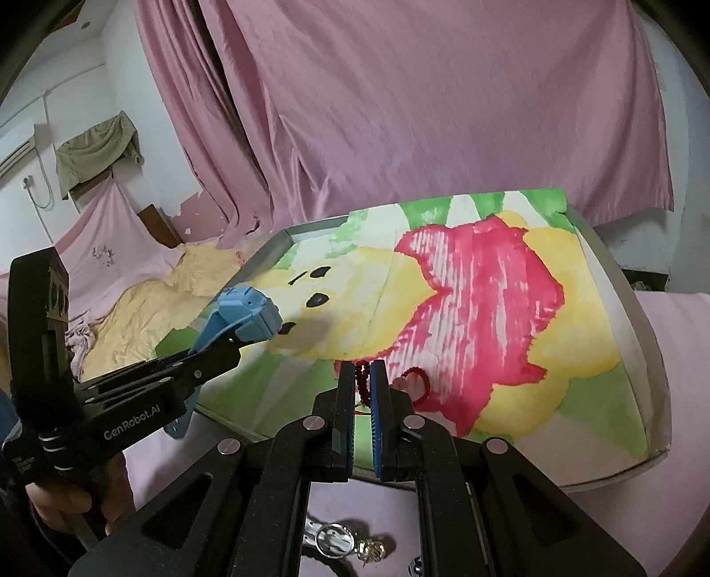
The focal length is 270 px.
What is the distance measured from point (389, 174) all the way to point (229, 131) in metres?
0.861

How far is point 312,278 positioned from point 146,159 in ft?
7.909

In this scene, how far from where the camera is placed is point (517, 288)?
185 millimetres

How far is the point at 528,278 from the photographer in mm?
187

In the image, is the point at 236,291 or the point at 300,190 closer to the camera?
the point at 236,291

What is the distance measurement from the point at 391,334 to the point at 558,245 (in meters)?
0.169

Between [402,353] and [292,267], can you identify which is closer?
[402,353]

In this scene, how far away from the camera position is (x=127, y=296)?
1.418 metres

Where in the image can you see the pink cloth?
[673, 355]

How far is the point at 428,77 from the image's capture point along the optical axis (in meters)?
0.593

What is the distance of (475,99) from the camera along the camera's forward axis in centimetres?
58.6

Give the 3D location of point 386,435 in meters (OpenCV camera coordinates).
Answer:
(0.009, 0.039, 0.072)

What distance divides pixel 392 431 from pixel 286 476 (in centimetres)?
3.4

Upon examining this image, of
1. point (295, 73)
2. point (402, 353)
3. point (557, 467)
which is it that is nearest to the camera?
point (557, 467)

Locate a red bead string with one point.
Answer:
(360,377)

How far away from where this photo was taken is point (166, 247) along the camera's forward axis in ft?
6.174

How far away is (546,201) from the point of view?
20.8 centimetres

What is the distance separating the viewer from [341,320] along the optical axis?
0.221m

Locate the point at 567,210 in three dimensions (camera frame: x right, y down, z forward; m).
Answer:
(0.206, -0.086, 0.197)
